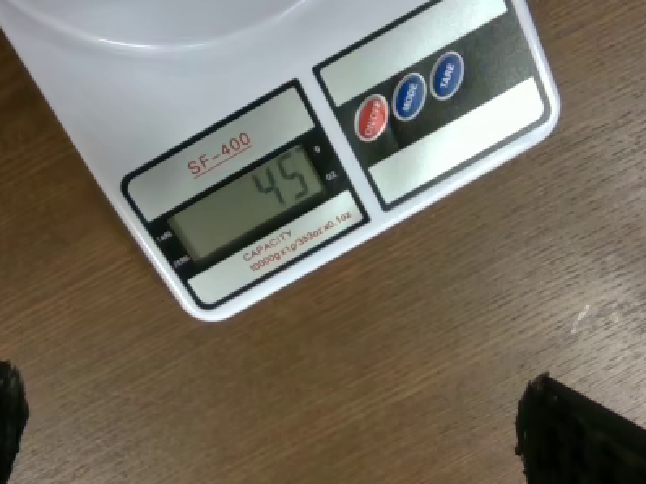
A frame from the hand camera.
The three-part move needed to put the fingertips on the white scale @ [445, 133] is 6 cm right, 2 cm up and 11 cm forward.
